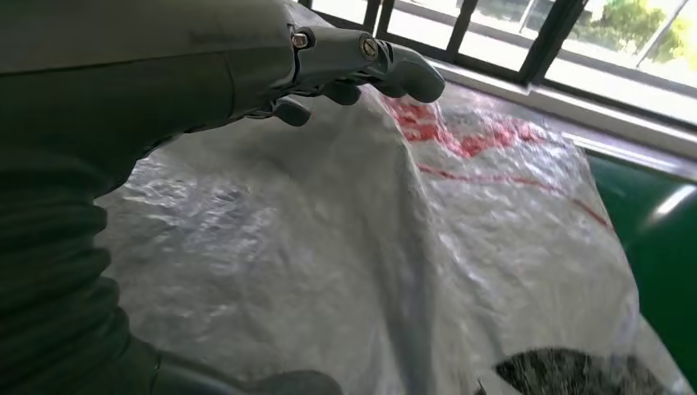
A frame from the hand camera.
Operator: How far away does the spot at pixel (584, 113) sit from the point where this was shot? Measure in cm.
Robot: Looks like 197.4 cm.
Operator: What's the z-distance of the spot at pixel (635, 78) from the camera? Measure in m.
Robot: Somewhere near 1.954 m.
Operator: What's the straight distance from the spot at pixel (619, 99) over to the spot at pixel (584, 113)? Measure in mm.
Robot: Roughly 258 mm.
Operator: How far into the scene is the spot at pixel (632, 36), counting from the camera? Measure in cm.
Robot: Roughly 185.1 cm from the viewpoint.
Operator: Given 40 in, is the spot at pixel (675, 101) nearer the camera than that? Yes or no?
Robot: No
